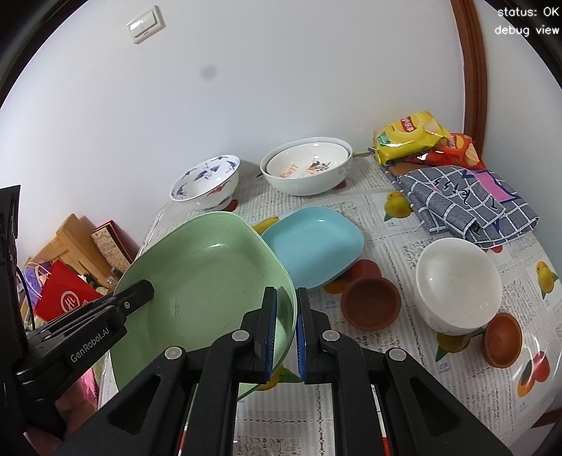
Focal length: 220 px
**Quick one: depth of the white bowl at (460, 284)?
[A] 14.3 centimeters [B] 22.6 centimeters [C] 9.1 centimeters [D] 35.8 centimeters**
B

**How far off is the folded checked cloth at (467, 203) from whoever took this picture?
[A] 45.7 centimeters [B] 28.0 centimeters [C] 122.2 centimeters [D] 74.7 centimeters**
B

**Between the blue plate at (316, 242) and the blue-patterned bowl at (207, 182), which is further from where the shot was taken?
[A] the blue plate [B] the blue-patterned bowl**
B

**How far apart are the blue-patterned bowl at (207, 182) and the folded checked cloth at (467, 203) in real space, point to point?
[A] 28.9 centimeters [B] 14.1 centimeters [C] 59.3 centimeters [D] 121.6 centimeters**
C

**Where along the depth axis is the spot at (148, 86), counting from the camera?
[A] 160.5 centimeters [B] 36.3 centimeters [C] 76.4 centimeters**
B

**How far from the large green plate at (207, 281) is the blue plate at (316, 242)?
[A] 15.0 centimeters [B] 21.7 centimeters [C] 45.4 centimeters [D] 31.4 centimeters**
B

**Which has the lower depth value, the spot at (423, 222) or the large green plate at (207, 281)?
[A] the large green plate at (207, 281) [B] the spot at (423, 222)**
A

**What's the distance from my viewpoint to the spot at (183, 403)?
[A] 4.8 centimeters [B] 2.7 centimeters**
A

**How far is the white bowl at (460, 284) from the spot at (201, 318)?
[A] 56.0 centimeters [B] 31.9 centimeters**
B

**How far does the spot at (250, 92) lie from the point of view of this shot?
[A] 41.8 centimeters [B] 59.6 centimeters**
A

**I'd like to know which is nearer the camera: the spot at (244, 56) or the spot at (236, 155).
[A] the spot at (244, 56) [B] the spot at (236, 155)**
A

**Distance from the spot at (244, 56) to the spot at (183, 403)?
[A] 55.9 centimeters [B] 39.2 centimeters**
A

